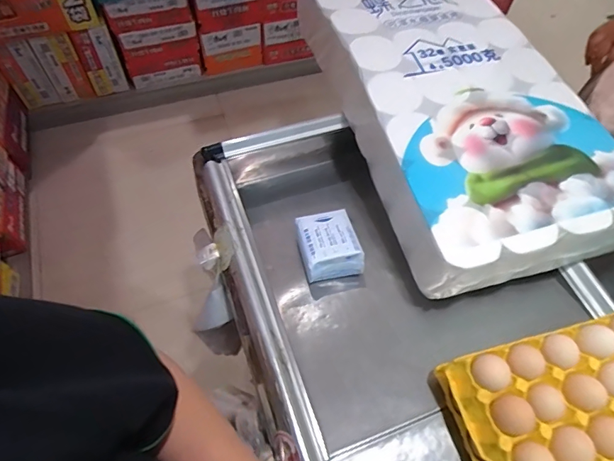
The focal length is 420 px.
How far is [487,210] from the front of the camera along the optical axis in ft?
1.896

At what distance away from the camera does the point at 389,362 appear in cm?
63.6

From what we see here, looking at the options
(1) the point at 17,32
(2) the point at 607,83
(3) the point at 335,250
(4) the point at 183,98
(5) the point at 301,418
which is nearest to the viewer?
(5) the point at 301,418

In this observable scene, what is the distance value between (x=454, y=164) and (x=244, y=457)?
463 millimetres

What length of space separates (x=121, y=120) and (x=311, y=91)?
2.865 ft

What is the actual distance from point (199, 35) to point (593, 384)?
65.60 inches

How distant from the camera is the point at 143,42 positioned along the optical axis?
63.85 inches

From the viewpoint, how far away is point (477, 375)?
53.2 centimetres

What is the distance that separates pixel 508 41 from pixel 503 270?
1.369ft

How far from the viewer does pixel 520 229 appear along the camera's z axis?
565 mm

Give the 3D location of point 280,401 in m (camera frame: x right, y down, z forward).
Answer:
(-0.035, 0.222, 0.560)

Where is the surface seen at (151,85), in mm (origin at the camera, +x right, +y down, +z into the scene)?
(-679, -633, 1804)

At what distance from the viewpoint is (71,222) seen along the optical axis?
175.7 centimetres

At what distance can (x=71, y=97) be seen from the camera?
1.730 metres

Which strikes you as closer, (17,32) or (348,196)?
(348,196)

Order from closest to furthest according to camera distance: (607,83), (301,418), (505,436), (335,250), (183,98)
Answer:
(505,436)
(301,418)
(335,250)
(607,83)
(183,98)

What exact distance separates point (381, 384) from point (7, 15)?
1.644 m

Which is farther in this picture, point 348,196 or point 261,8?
point 261,8

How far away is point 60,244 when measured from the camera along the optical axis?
1771mm

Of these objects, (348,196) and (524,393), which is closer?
(524,393)

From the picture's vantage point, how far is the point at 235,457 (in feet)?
1.229

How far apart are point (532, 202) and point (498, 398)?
262mm

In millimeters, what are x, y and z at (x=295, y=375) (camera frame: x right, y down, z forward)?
(-16, 200, 594)
